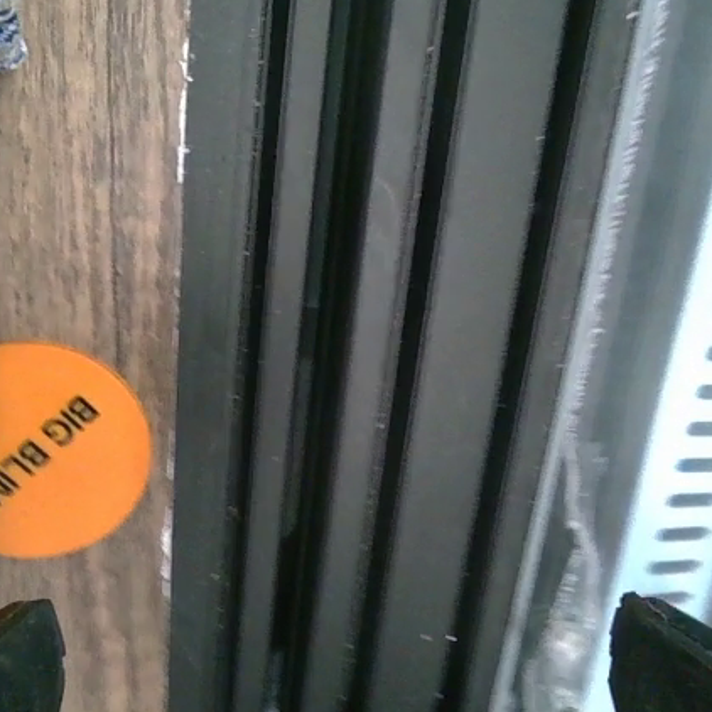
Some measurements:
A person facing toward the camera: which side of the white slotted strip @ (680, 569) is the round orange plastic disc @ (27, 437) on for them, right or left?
right
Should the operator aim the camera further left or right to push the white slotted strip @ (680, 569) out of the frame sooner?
left
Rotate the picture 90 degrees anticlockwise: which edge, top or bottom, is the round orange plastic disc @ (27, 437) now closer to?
bottom
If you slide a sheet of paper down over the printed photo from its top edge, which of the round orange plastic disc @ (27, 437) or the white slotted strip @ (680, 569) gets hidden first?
the round orange plastic disc
